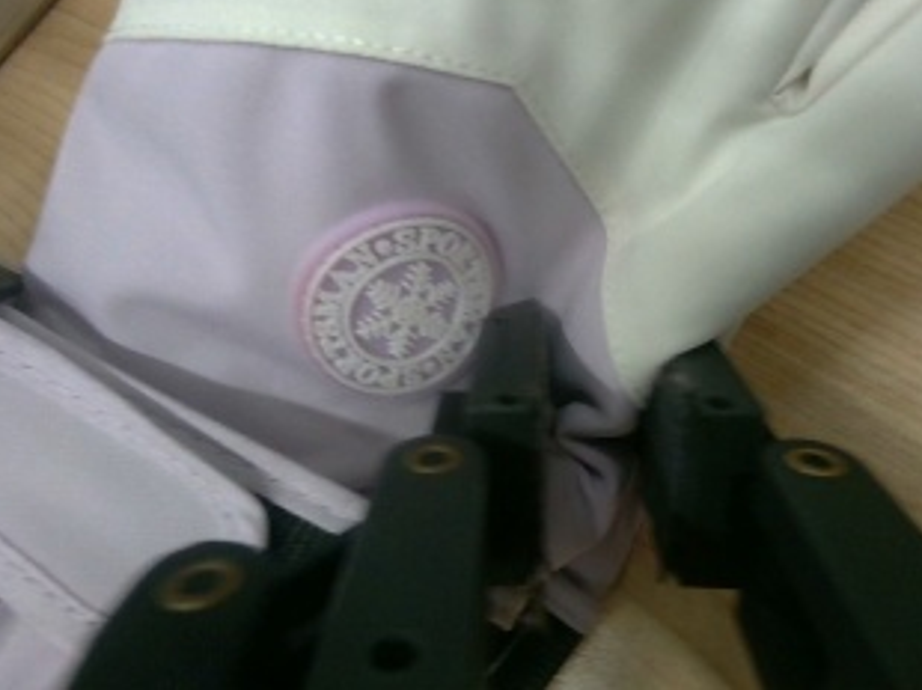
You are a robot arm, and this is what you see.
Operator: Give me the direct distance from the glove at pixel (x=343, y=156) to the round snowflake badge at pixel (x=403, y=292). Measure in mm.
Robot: 18 mm
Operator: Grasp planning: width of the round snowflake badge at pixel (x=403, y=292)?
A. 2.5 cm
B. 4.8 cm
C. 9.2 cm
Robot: A
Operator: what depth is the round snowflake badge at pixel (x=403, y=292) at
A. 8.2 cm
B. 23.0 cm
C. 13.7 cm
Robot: A
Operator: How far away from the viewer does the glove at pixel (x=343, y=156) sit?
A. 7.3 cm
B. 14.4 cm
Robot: A
